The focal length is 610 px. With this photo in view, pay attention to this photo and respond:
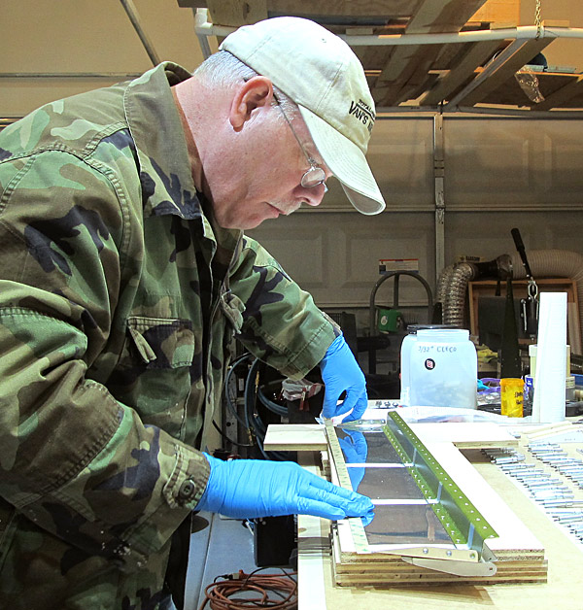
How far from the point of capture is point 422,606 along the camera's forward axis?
83cm

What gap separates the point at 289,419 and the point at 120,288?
1.71 metres

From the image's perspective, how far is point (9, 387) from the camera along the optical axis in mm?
773

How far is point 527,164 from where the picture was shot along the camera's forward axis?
5.23 meters

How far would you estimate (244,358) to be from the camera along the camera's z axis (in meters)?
3.43

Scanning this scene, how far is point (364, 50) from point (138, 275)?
2848mm

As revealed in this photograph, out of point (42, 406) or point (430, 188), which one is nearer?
point (42, 406)

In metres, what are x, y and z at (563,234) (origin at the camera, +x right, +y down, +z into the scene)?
(2.32, -0.60, 5.23)

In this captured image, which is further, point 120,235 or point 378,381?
point 378,381

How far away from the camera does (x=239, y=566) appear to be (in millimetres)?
3178

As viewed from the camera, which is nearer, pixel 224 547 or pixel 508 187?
pixel 224 547

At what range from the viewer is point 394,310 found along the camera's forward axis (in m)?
4.50

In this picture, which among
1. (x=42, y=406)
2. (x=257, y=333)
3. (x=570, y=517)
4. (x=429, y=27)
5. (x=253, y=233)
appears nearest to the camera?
(x=42, y=406)

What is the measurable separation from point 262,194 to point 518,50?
275 cm

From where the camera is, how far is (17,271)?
0.81 m

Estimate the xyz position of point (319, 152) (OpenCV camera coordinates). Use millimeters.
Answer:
(49, -274, 1093)

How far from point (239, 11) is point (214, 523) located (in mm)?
2836

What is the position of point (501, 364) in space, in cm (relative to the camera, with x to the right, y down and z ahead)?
(76, 21, 220)

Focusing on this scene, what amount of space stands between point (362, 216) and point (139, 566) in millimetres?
4403

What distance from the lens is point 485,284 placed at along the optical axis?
476 cm

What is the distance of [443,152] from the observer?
518 centimetres

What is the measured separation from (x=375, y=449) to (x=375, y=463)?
0.12 metres

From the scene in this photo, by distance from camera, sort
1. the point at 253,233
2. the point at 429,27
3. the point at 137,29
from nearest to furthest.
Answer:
the point at 429,27 → the point at 137,29 → the point at 253,233
